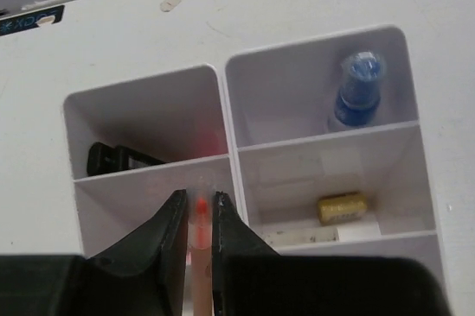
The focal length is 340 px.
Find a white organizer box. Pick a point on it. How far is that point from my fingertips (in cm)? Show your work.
Where the fingertips would meet: at (201, 200), depth ~ 14.9 cm
White organizer box: at (267, 148), depth ~ 18.0 cm
Ahead = object depth - fingertip depth = 18.0 - 14.9 = 3.1 cm
Right of the fingertips ~ 3.4 cm
Down from the fingertips ~ -2.4 cm
Distance = sqrt(ahead**2 + right**2 + down**2) = sqrt(3.1**2 + 3.4**2 + (-2.4)**2) = 5.2 cm
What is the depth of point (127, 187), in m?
0.206
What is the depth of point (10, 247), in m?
0.320
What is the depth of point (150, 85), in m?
0.197
